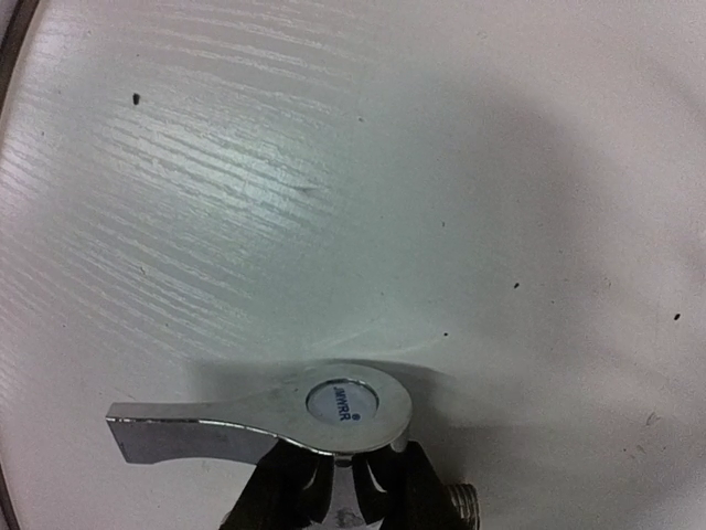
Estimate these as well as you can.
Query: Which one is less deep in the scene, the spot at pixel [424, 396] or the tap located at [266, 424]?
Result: Should be the tap located at [266, 424].
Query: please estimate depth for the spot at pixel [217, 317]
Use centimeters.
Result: Roughly 9.3 cm.
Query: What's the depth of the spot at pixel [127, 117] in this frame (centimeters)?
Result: Estimated at 8.2 cm.
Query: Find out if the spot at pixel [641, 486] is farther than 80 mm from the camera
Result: Yes.
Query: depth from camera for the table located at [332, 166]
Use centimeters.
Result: That's 8.3 cm.
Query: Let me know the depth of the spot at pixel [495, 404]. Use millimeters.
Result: It's roughly 94 mm from the lens.
